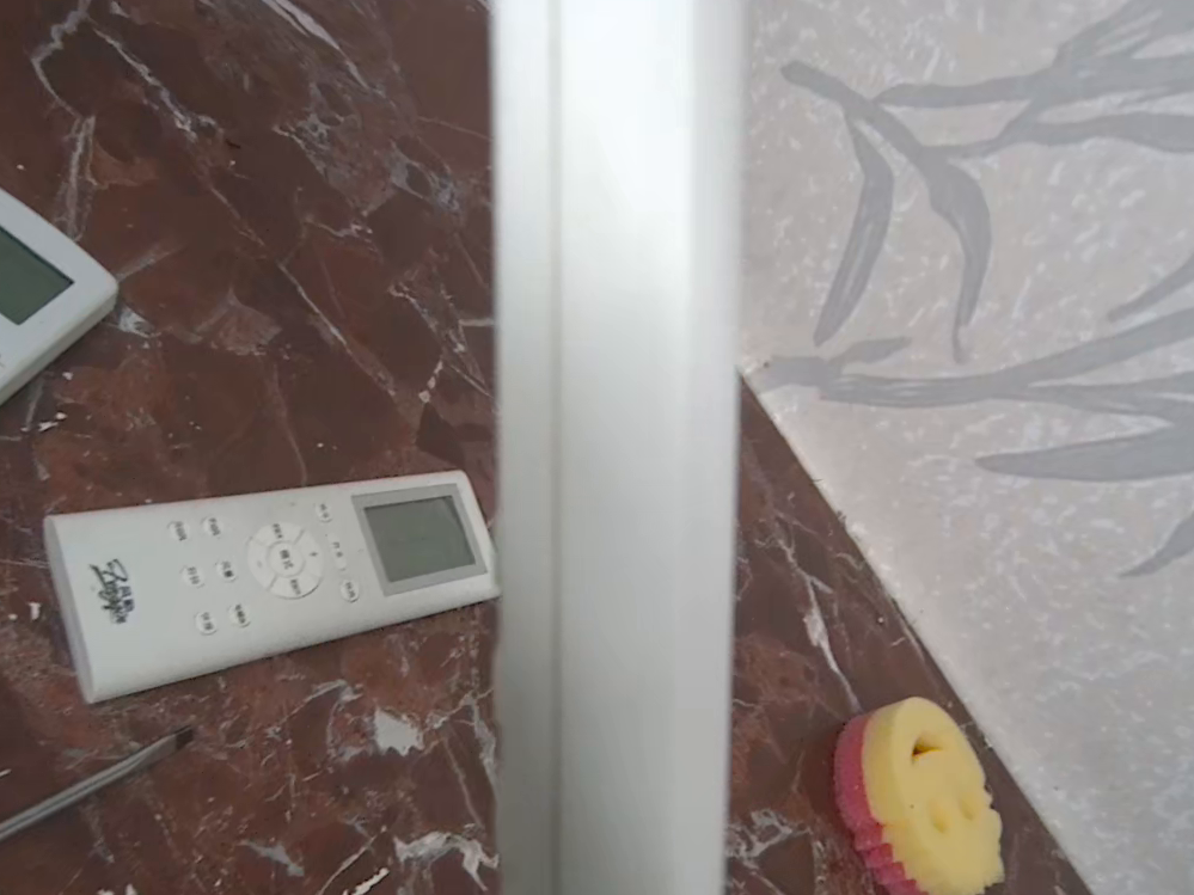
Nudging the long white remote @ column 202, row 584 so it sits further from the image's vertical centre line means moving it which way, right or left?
left
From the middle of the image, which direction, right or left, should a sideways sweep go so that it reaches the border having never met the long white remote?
right
